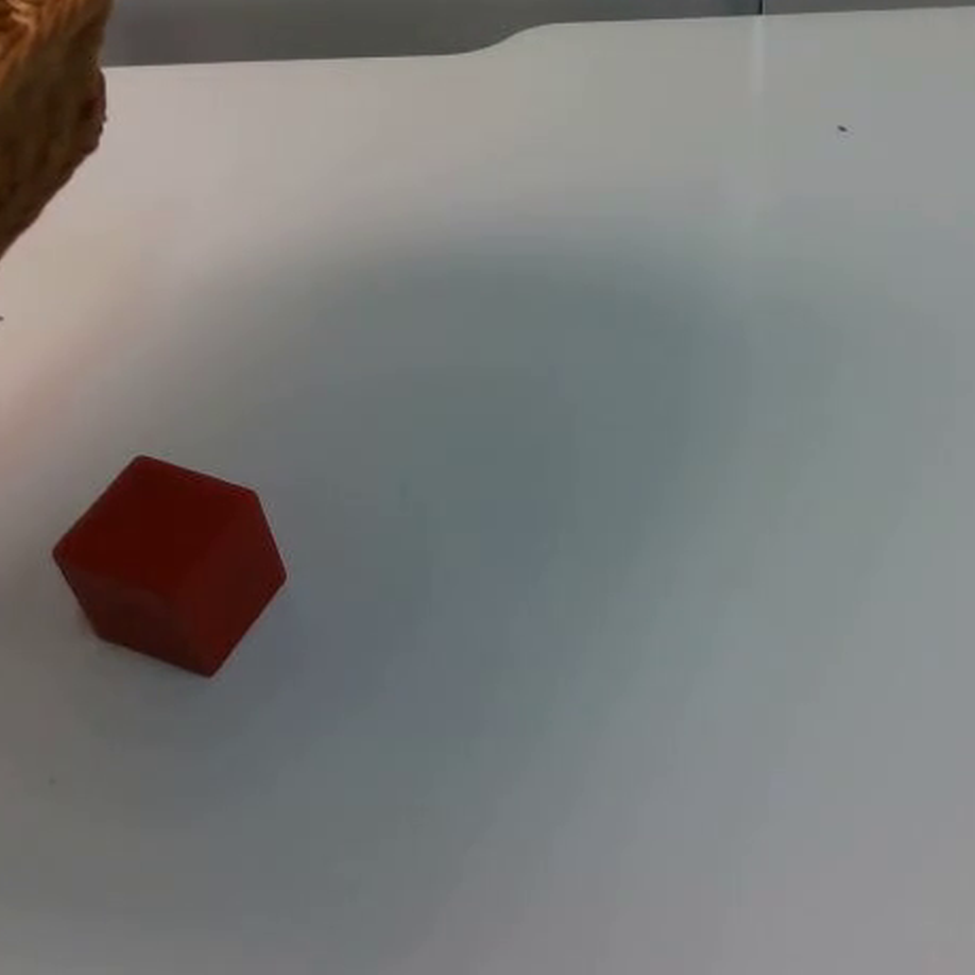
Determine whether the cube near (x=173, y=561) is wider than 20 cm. nope
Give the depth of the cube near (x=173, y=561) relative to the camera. 43.0 cm
